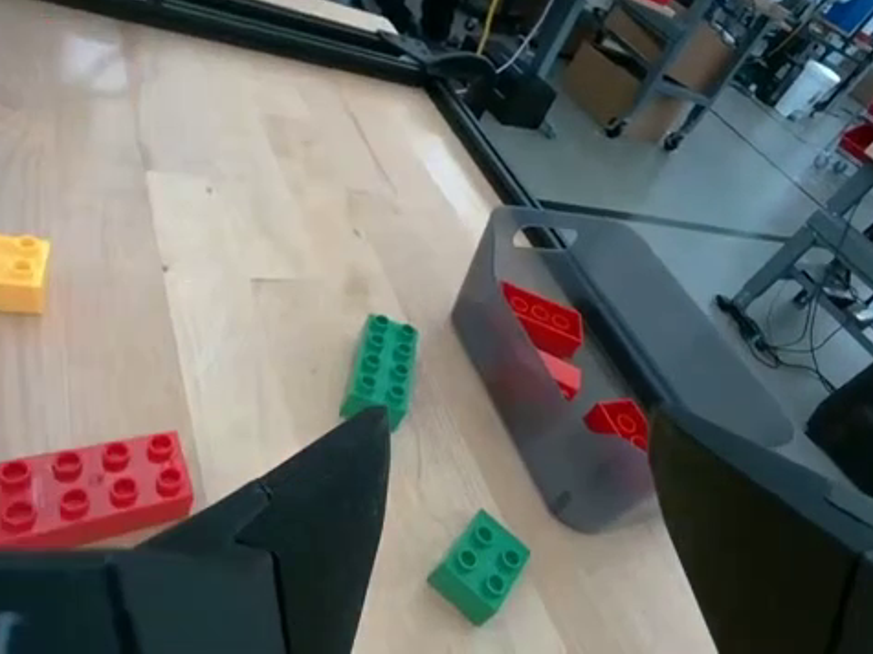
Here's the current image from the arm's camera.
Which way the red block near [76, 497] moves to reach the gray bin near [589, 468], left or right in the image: right.
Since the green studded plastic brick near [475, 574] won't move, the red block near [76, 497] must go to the right in the image to meet it.
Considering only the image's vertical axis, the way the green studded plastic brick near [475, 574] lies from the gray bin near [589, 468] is down.
